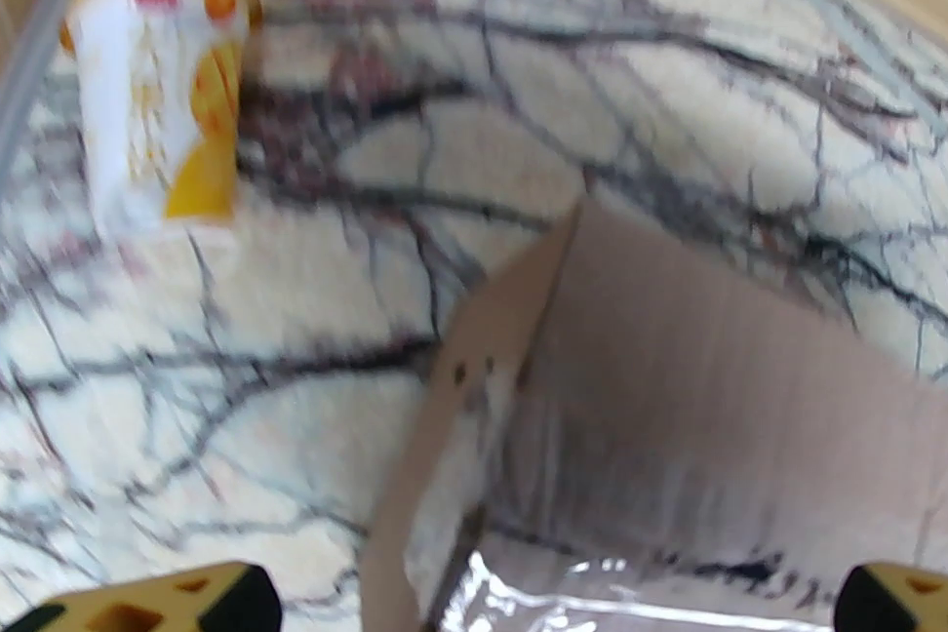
[request] Is the statement 'the yellow-and-white cup is to the left of the gripper, as the camera sees it' false or true?
[reply] true
[request] With 12 o'clock as straight ahead, which is closer to the direction of the box @ [696, 482] for a viewer at the camera looking where it looks: 3 o'clock or 9 o'clock?
[reply] 3 o'clock
[request] If the image centre were the origin and the x-axis pointed right, would the yellow-and-white cup's x value be positive or negative?
[reply] negative
